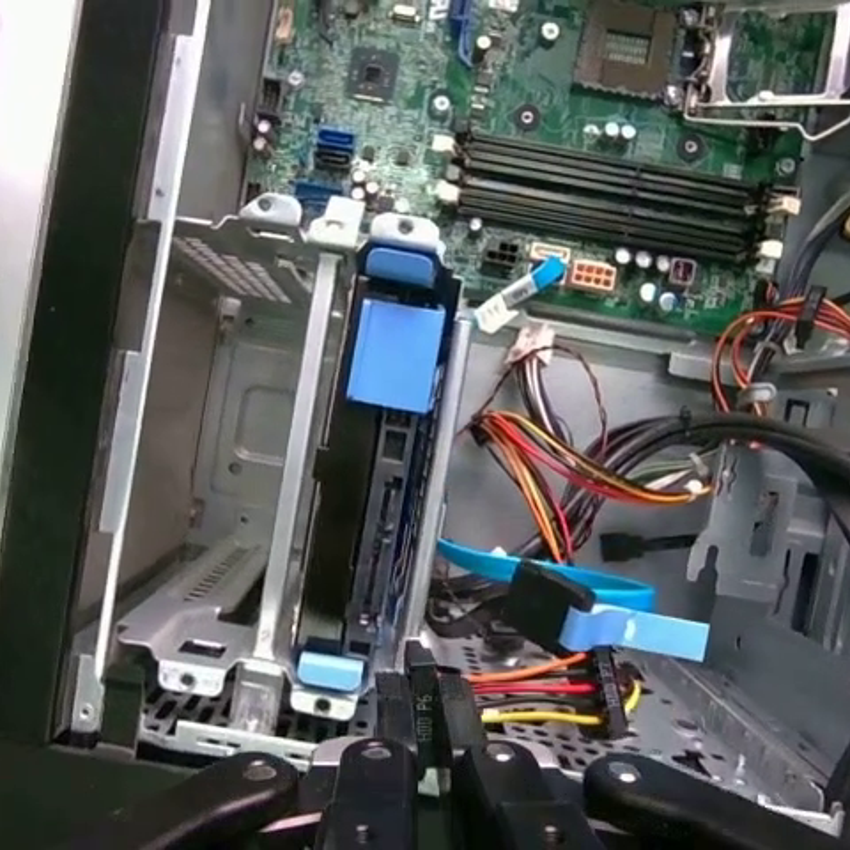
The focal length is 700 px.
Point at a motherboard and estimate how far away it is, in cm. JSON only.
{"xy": [517, 123], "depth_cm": 31.2}
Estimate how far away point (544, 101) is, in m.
0.312
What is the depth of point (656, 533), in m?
0.333
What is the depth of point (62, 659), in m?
0.167
